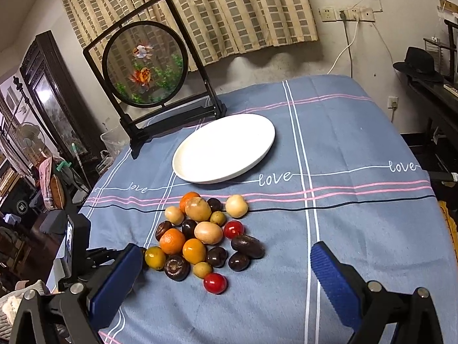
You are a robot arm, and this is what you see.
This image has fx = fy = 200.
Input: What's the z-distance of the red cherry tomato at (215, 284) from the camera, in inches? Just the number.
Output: 9.9
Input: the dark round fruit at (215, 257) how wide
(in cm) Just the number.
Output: 3.0
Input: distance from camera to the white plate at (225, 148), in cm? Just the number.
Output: 49.7
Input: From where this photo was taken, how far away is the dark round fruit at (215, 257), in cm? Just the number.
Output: 28.6
